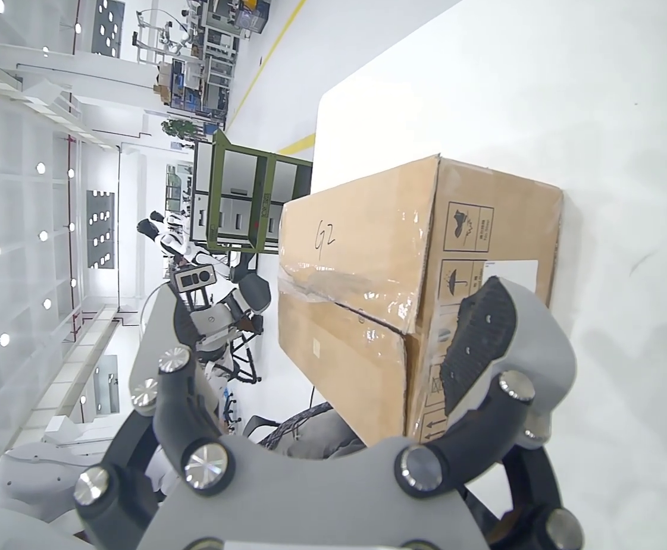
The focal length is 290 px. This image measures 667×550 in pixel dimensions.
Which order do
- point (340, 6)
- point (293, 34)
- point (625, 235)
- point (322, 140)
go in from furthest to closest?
1. point (293, 34)
2. point (340, 6)
3. point (322, 140)
4. point (625, 235)

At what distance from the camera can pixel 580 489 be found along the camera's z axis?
235mm

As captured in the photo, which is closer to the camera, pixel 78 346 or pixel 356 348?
pixel 356 348

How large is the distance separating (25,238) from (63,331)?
186.9 centimetres

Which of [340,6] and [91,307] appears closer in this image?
[340,6]

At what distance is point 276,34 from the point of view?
3280 mm

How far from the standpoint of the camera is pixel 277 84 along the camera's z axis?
10.438 feet

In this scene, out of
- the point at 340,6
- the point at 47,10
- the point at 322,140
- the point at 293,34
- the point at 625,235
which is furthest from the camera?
the point at 47,10

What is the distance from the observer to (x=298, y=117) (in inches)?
103.90

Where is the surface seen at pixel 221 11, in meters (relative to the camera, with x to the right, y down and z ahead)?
(-1.533, -3.592, 3.570)

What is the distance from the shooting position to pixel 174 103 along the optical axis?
5.213 meters

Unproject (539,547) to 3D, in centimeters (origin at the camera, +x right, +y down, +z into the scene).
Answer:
(4.2, 5.6, 5.3)

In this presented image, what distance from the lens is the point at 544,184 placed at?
0.747 ft

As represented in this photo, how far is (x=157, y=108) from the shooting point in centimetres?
535.7

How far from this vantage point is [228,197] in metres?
1.953

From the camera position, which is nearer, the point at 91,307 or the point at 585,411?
the point at 585,411

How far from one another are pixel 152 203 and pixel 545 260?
684.2cm

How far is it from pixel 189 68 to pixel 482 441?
6.601 meters

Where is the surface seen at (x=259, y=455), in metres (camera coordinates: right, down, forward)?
(-0.017, 0.041, 0.063)

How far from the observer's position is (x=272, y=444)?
3.326ft

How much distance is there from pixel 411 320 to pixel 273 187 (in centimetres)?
199.2

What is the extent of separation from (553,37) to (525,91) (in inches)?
1.95

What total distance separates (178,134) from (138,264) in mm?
2749
